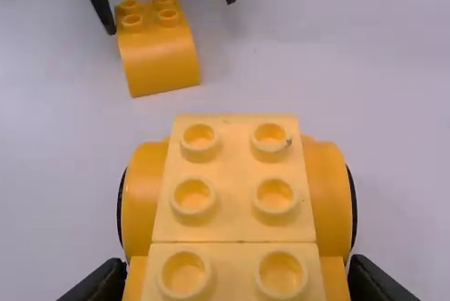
1. Am I right that the yellow block at <154, 35> is wider than 2.7in? (Y/N)
N
2. Need depth of the yellow block at <154, 35> from the camera.
approx. 6.1in
